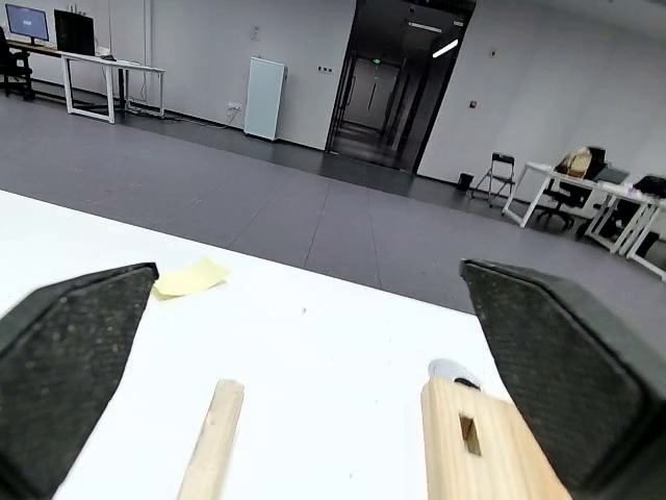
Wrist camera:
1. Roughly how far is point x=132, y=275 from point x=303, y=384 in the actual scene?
~0.244 m
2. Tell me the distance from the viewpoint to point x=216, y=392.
Roughly 0.263 m from the viewpoint.
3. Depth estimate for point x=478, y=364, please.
0.396 m, roughly.
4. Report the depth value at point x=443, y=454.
That's 0.238 m.
